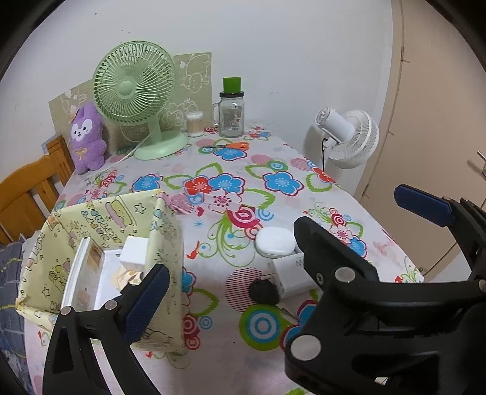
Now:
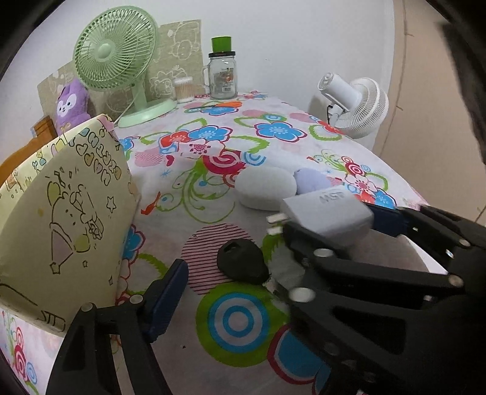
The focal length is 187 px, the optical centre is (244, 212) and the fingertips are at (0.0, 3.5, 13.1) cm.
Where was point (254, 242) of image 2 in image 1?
[270, 281]
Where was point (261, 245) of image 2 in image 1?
[274, 282]
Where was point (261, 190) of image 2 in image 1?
[272, 246]
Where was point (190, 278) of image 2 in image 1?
[232, 302]
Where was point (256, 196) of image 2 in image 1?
[268, 250]
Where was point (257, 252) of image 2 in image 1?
[272, 287]
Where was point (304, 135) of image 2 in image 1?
[302, 186]
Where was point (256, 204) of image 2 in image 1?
[269, 254]
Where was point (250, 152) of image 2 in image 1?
[262, 209]
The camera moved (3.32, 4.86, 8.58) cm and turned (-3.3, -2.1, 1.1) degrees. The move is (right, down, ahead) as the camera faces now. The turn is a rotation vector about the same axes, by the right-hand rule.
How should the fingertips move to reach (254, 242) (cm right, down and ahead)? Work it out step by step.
In image 1: (270, 281)
Lens distortion: too large to triangulate
Depth by eye: about 13.9 cm
Right of the camera = (x - centre x) * depth / focal length = (254 - 244) * 13.9 / 187 = 0.7 cm
Down from the camera = (y - centre y) * depth / focal length = (242 - 212) * 13.9 / 187 = 2.2 cm
Offset = (right, down, depth) - fingertips = (0.7, 2.2, 13.9) - (0.0, 3.5, 13.1) = (0.7, -1.3, 0.8) cm
If I closed now, would that point be between the fingertips? maybe
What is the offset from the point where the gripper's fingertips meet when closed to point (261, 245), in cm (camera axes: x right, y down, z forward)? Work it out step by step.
In image 1: (274, 282)
Lens distortion: too large to triangulate
Depth by eye: about 13.7 cm
Right of the camera = (x - centre x) * depth / focal length = (261 - 244) * 13.7 / 187 = 1.2 cm
Down from the camera = (y - centre y) * depth / focal length = (245 - 212) * 13.7 / 187 = 2.4 cm
Offset = (right, down, depth) - fingertips = (1.2, 2.4, 13.7) - (0.0, 3.5, 13.1) = (1.2, -1.1, 0.6) cm
If I closed now, would that point be between the fingertips? maybe
